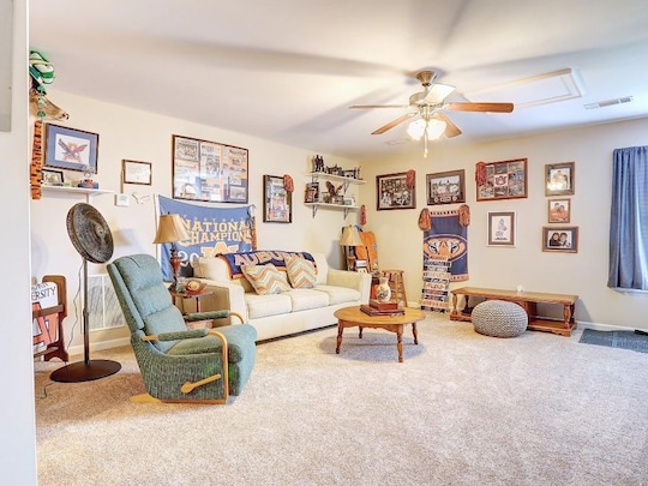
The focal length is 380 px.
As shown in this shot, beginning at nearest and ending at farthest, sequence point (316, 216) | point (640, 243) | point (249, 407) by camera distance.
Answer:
point (249, 407)
point (640, 243)
point (316, 216)

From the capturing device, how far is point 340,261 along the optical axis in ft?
20.9

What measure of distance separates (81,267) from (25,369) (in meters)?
2.95

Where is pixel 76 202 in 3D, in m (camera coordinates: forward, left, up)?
(3.65, 2.33, 0.38)

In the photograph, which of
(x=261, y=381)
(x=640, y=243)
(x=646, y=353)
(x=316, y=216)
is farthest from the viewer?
(x=316, y=216)

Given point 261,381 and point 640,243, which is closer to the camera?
point 261,381

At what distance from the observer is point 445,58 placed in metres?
2.77

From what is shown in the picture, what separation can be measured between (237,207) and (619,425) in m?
4.19

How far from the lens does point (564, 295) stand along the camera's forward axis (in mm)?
4566

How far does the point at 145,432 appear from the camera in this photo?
2156 mm

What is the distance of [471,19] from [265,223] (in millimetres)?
3553

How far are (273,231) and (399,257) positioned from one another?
85.9 inches

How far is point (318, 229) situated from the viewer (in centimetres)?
600

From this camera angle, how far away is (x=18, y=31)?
108 centimetres

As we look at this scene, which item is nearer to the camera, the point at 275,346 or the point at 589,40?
the point at 589,40

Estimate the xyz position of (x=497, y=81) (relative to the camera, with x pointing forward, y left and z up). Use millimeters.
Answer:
(3164, -1449, 1350)

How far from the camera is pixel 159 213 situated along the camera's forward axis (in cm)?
416

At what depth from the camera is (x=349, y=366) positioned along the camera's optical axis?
10.6ft

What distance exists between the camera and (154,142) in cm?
415

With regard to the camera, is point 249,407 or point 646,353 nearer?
point 249,407

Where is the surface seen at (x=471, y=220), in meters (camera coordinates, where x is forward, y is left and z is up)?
(5.46, -2.13, 0.33)

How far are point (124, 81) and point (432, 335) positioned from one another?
3.90 meters

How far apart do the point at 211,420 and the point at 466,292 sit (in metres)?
3.71
